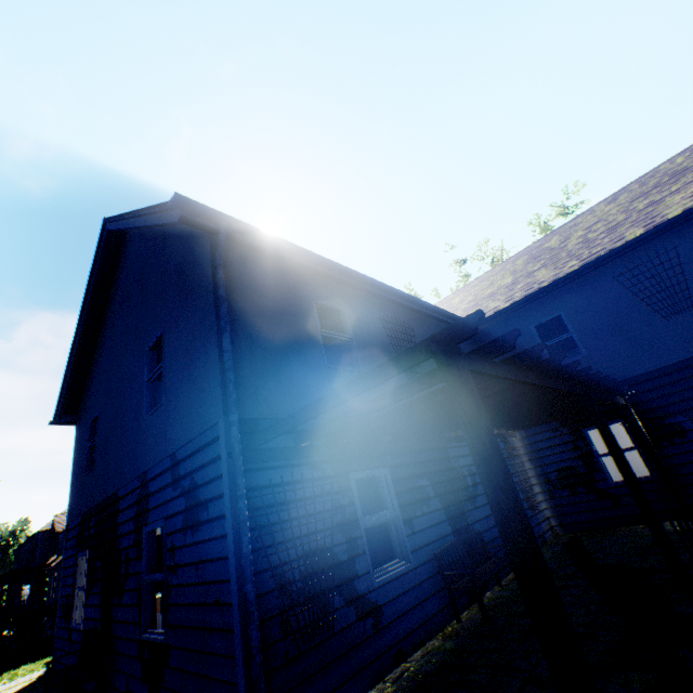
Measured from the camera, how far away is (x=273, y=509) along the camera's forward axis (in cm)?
452

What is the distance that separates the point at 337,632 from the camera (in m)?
4.37

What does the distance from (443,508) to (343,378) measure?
10.9ft

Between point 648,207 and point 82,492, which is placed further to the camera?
point 648,207

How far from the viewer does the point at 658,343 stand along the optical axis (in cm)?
920

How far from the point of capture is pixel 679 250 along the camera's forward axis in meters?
9.19

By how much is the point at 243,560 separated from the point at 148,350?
204 inches

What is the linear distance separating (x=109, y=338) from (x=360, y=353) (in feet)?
25.4

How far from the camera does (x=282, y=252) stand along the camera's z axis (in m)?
6.85

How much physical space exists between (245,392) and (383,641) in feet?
12.9

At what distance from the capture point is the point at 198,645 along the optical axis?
4.21 m

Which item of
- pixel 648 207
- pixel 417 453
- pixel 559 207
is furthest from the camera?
pixel 559 207

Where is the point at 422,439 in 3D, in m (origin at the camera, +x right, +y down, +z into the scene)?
(1.66, 2.01, 7.52)

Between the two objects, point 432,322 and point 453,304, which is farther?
point 453,304

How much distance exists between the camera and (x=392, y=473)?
6.42 m

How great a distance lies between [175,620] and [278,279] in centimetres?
548

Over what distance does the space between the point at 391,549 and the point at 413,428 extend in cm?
209

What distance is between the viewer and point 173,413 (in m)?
5.86

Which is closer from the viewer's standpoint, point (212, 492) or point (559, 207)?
point (212, 492)

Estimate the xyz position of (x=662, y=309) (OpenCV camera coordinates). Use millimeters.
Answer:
(8419, -996, 9242)

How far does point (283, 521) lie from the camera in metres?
4.54

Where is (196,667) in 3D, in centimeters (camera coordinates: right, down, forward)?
(-181, 387, 418)

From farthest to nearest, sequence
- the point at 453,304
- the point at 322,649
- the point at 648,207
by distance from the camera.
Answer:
1. the point at 453,304
2. the point at 648,207
3. the point at 322,649
